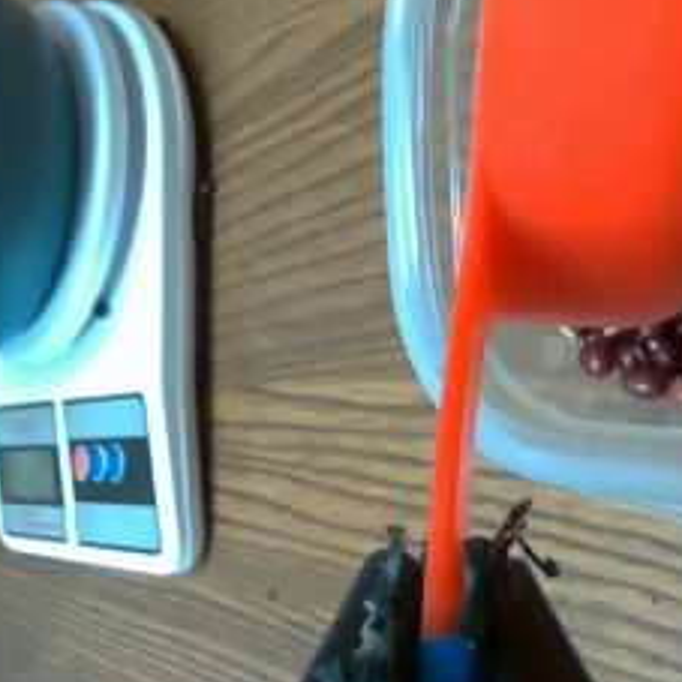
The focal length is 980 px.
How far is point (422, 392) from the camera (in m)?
0.268
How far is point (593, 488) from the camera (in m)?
0.135
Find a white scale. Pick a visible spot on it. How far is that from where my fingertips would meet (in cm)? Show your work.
Where the fingertips would meet: pixel (474, 606), depth ≈ 9.5 cm
White scale: pixel (94, 377), depth ≈ 35.8 cm
Ahead = object depth - fingertip depth = 35.8 - 9.5 = 26.3 cm
Right of the fingertips ≈ -14.0 cm
Down from the fingertips ≈ 1.3 cm
Straight-line distance = sqrt(ahead^2 + right^2 + down^2) = sqrt(26.3^2 + (-14.0)^2 + 1.3^2) = 29.8 cm
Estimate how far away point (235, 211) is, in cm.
34.3
